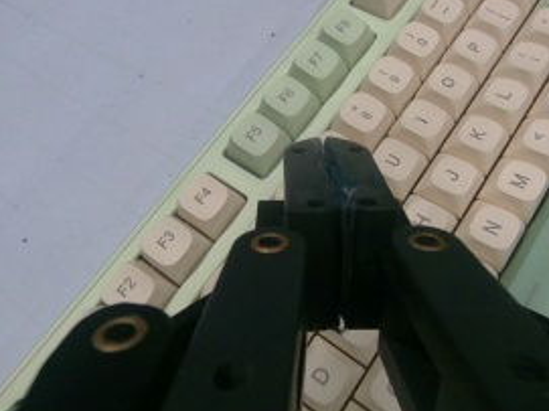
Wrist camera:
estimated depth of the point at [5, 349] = 0.186 m.
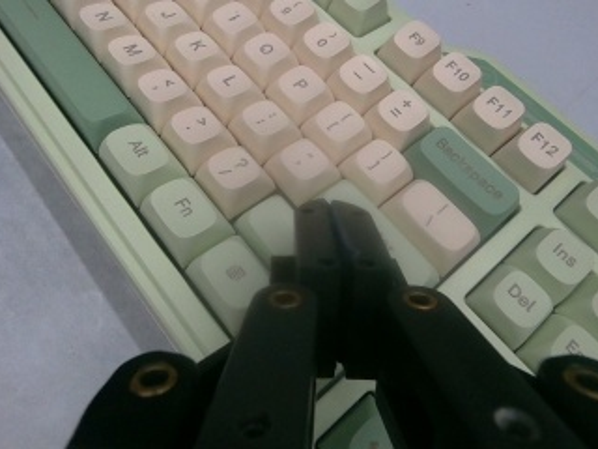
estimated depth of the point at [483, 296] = 0.113 m.
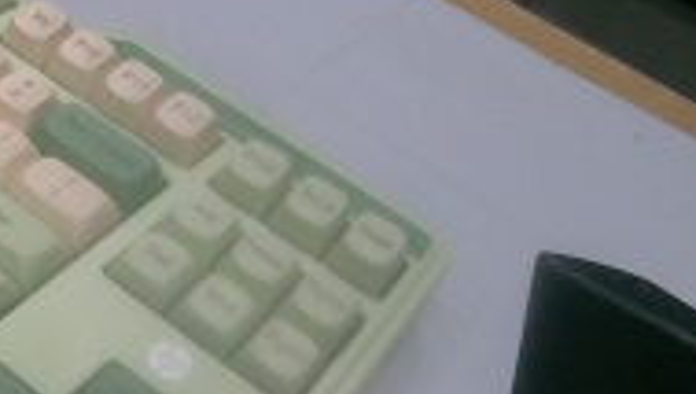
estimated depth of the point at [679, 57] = 1.679 m.
